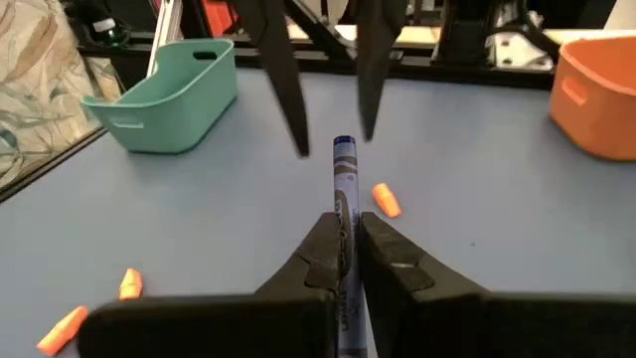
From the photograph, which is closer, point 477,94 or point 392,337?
point 392,337

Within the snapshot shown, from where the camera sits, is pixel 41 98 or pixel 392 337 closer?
pixel 392 337

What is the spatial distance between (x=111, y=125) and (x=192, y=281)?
7.27 inches

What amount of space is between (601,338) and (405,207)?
198mm

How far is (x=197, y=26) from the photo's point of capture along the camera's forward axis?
44.4cm

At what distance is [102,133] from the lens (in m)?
0.366

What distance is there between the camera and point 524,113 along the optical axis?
0.304 meters

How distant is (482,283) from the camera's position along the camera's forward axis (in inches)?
7.16

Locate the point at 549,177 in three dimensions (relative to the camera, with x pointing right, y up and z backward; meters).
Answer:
(0.173, 0.000, -0.238)

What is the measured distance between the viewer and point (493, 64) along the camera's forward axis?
13.52 inches

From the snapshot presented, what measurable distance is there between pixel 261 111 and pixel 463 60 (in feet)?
0.756

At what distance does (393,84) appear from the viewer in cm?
38.0

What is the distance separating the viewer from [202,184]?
0.909 ft

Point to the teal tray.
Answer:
(170,95)

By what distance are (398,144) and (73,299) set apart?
10.51 inches

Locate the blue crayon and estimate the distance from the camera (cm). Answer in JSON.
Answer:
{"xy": [344, 174], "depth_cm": 11.2}

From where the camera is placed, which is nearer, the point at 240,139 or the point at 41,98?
the point at 240,139

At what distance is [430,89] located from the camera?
35.8 cm

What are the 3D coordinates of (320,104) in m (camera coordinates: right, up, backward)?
(0.003, 0.081, -0.360)
